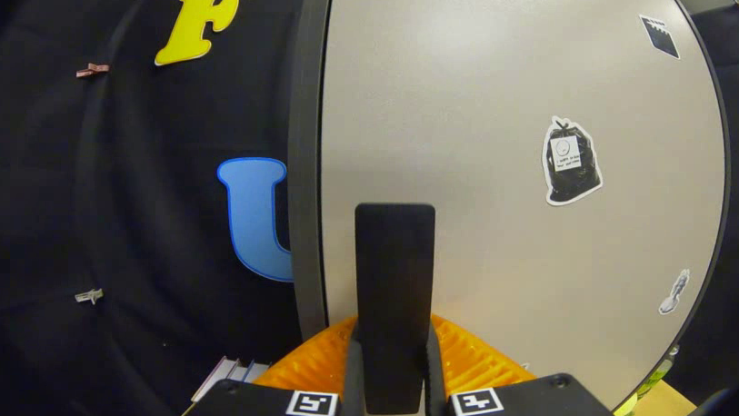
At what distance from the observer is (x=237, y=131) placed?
1.875 feet

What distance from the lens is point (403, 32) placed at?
134 millimetres

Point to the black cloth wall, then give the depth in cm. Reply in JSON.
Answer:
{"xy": [170, 215], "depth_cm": 57.3}

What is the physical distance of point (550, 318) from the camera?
6.27 inches

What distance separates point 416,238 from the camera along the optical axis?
0.361ft

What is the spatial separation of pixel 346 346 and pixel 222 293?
0.606 meters

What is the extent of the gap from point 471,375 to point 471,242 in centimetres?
8.3

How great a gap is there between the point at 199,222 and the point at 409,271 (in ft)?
2.023

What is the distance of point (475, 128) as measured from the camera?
0.143 m

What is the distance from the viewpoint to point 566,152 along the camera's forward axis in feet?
0.466

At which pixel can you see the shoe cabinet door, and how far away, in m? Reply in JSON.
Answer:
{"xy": [515, 88], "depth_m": 0.138}

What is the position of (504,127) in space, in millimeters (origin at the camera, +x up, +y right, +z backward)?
(49, 72, -142)

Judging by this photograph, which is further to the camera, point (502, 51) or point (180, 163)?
point (180, 163)

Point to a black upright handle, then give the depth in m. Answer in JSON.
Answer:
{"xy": [394, 260], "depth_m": 0.111}

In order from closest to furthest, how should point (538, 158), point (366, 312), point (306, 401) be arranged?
point (306, 401), point (366, 312), point (538, 158)

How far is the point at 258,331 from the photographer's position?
614 mm

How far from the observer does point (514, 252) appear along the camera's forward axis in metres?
0.152

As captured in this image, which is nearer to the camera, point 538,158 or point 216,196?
point 538,158

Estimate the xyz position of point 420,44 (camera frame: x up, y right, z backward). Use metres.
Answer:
(0.101, 0.026, -0.136)

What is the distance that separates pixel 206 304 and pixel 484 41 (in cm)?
74.7
